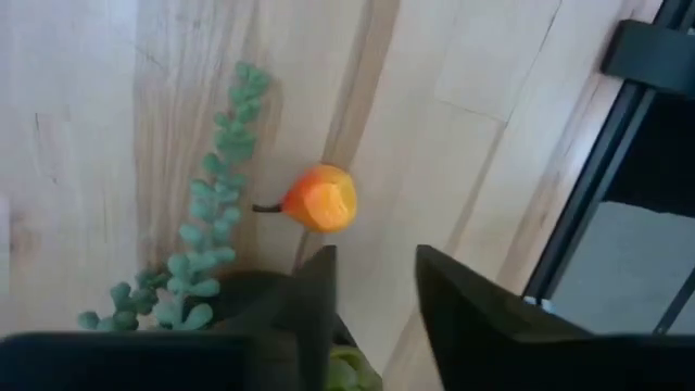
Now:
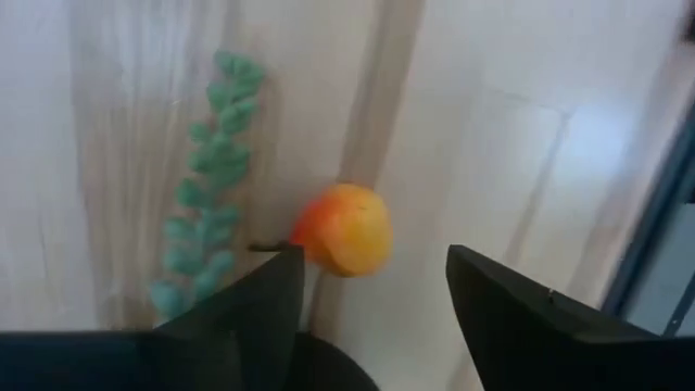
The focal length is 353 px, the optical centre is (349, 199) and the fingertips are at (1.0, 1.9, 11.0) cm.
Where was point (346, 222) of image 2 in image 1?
[322, 191]
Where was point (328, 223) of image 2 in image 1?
[311, 193]
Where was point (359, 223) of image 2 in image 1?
[332, 193]
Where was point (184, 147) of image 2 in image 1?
[209, 128]
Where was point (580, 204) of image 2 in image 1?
[512, 199]
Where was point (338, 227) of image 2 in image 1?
[318, 196]
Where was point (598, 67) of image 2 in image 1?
[531, 87]
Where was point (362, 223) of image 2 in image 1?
[333, 193]
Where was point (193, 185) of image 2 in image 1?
[215, 157]
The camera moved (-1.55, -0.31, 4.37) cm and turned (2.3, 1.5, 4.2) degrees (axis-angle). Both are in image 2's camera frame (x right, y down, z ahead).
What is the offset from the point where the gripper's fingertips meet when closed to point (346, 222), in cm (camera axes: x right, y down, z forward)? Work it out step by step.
Same point in image 1: (322, 191)
Lens distortion: small
Without the rotation = (322, 191) rotated by (-2.3, -1.5, -4.2) degrees = (313, 208)
Disparity in x = 313 − 346 = -33 px
Pixels from centre = 313 − 349 = -36 px
Depth = (focal length × move right − pixels from centre × move ahead) ÷ disparity = (353 × (-1.55) − (-36) × 4.37) ÷ (-33) = (-547.15 − (-157.32)) ÷ (-33) = -389.83 ÷ (-33) = 11.8 cm
Right of the camera = (x − centre x) × depth ÷ focal length = (346 − 349) × 11.8 ÷ 353 = -0.1 cm
Down from the camera = (y − centre y) × depth ÷ focal length = (222 − 199) × 11.8 ÷ 353 = 0.8 cm
From the fingertips = (right, down, depth) − fingertips = (-0.1, 0.8, 11.8) − (1.0, 1.9, 11.0) = (-1.1, -1.1, 0.8) cm
Between the fingers? maybe
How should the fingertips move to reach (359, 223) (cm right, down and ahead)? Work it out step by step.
Same point in image 1: (332, 193)
Lens distortion: small
Without the rotation = (332, 193) rotated by (-2.3, -1.5, -4.2) degrees = (323, 209)
Disparity in x = 323 − 359 = -36 px
Pixels from centre = 323 − 349 = -26 px
Depth = (focal length × move right − pixels from centre × move ahead) ÷ disparity = (353 × (-1.55) − (-26) × 4.37) ÷ (-36) = (-547.15 − (-113.62)) ÷ (-36) = -433.53 ÷ (-36) = 12.0 cm
Right of the camera = (x − centre x) × depth ÷ focal length = (359 − 349) × 12.0 ÷ 353 = 0.3 cm
Down from the camera = (y − centre y) × depth ÷ focal length = (223 − 199) × 12.0 ÷ 353 = 0.8 cm
From the fingertips = (right, down, depth) − fingertips = (0.3, 0.8, 12.0) − (1.0, 1.9, 11.0) = (-0.7, -1.1, 1.0) cm
Between the fingers? maybe
